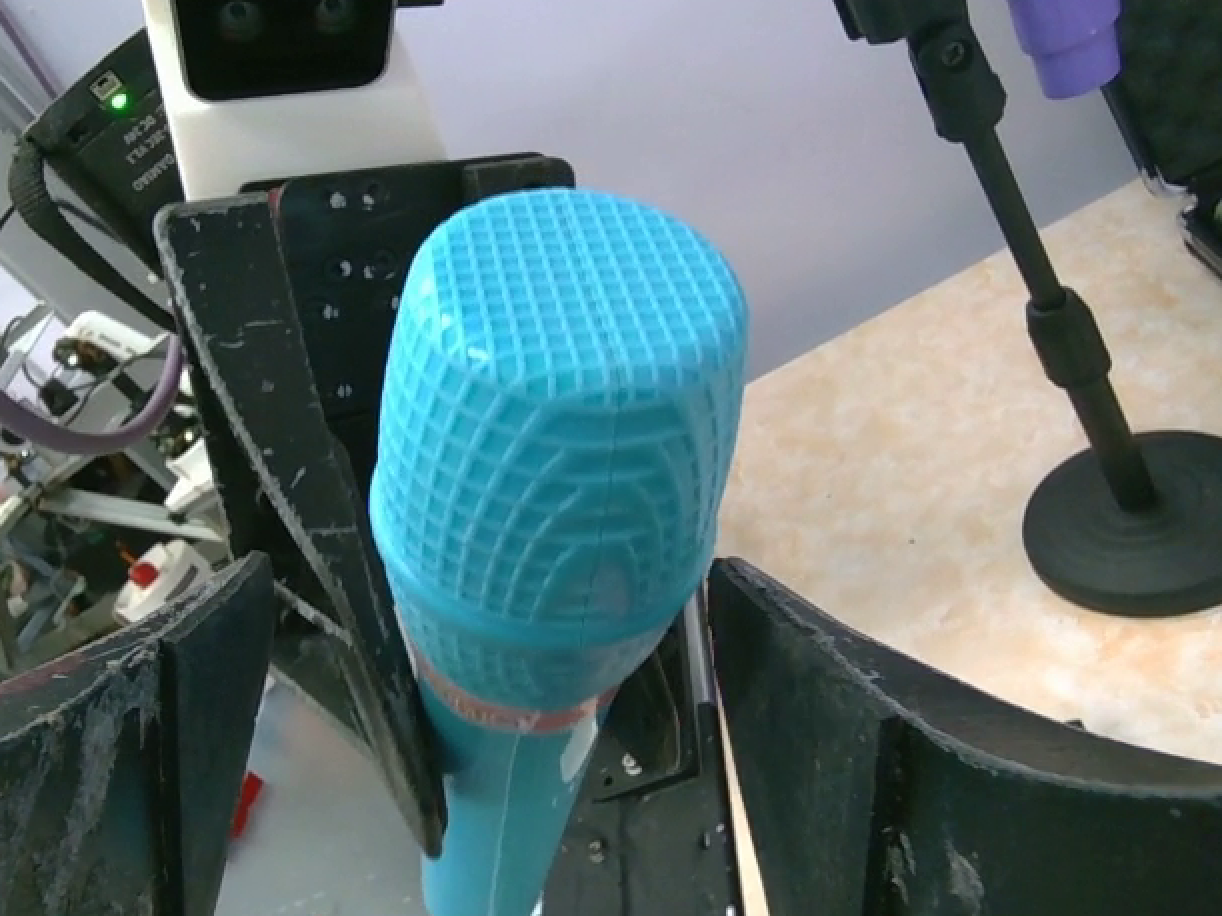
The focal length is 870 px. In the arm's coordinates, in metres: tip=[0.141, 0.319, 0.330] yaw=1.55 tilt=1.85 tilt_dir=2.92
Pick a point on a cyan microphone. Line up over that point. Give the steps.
Cyan microphone: at (569, 341)
Spot straight below the gripper: below the image
Error right in the image ~ 0.042 m
Error up in the image ~ -0.043 m (measured parallel to the ground, though from here the point appears above the landing spot)
Image right, in the arm's axes = (cos(yaw), sin(yaw)) = (cos(1.55), sin(1.55)) = (0.021, 1.000)
Image up, in the arm's axes = (-sin(yaw), cos(yaw)) = (-1.000, 0.021)
Move = error right * image right + error up * image up = 0.042 * (0.021, 1.000) + (-0.043) * (-1.000, 0.021) = (0.044, 0.041) m
Target = tip + move = (0.141, 0.319) + (0.044, 0.041) = (0.185, 0.360) m
Length of the move = sqrt(0.044**2 + 0.041**2) = 0.060 m
Lined up before the move (within 0.02 m)? 0.060 >= 0.02, so no
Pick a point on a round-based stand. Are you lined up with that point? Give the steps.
Round-based stand: at (1165, 561)
Spot straight below the gripper: below the image
Error right in the image ~ 0.169 m
Error up in the image ~ 0.196 m
Image right, in the arm's axes = (cos(yaw), sin(yaw)) = (cos(1.55), sin(1.55)) = (0.021, 1.000)
Image up, in the arm's axes = (-sin(yaw), cos(yaw)) = (-1.000, 0.021)
Move = error right * image right + error up * image up = 0.169 * (0.021, 1.000) + 0.196 * (-1.000, 0.021) = (-0.192, 0.173) m
Target = tip + move = (0.141, 0.319) + (-0.192, 0.173) = (-0.051, 0.492) m
Length of the move = sqrt((-0.192)**2 + 0.173**2) = 0.258 m
Lined up (within 0.02 m)? 0.258 >= 0.02, so no
